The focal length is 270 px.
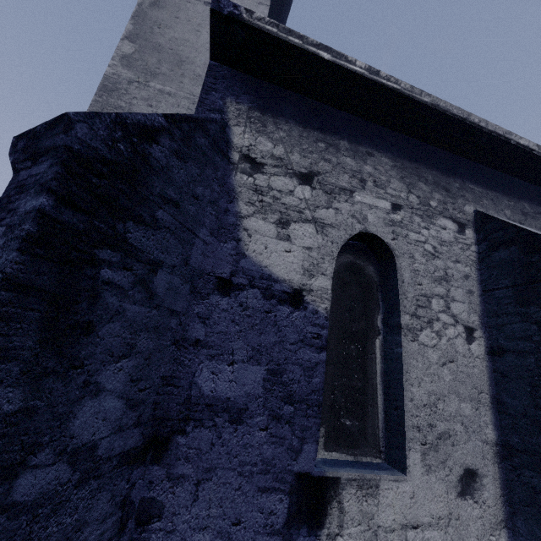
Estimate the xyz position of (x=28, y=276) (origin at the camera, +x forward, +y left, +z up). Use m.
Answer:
(1.45, 1.30, -0.03)

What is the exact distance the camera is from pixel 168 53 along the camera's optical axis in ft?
20.7

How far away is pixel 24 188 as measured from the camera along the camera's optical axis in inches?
66.8

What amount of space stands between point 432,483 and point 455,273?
2455 millimetres

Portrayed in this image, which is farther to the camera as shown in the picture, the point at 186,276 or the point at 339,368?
the point at 339,368

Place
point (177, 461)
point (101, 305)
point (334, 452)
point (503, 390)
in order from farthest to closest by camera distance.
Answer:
point (503, 390), point (334, 452), point (177, 461), point (101, 305)

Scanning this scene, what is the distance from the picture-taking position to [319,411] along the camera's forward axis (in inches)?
105

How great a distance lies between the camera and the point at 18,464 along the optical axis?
1420 millimetres

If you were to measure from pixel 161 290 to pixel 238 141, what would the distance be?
2.03 metres

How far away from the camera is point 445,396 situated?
3109 millimetres

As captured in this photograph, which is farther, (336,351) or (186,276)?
(336,351)

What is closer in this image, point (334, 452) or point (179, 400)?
point (179, 400)

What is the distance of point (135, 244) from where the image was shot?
2.05 meters

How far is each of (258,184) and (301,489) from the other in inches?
122

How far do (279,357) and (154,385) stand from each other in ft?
3.78

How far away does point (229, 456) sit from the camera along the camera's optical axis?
93.1 inches

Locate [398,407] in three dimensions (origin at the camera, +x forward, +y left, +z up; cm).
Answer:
(301, -143, -152)

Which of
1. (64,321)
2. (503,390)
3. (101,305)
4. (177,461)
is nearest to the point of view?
(64,321)

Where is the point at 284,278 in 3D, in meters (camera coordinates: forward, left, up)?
(2.94, -0.15, -0.09)

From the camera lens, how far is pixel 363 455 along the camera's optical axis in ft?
9.89

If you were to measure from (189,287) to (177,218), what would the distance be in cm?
65

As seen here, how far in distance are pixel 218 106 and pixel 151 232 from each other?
6.71 ft

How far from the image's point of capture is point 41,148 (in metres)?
1.70
